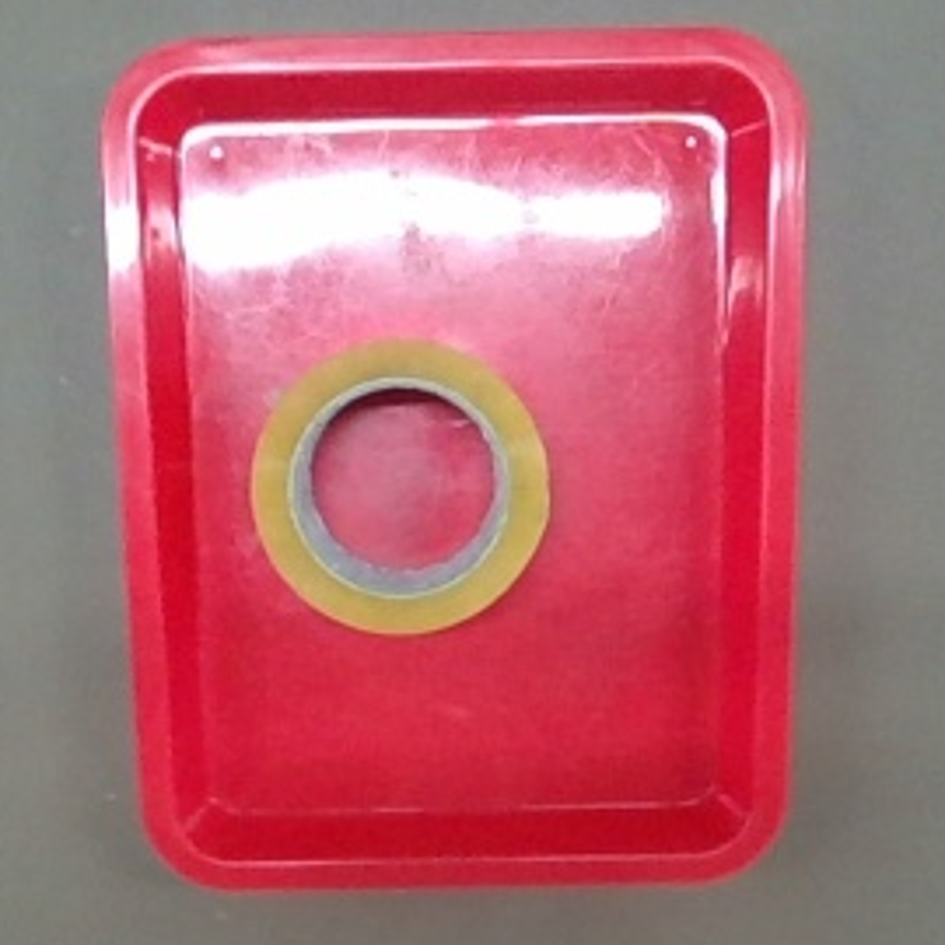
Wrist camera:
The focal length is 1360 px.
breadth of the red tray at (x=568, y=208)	261 mm
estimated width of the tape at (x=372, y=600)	115 mm
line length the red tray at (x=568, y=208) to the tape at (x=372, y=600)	174 mm
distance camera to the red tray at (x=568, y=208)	535 mm
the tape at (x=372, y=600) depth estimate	519 mm
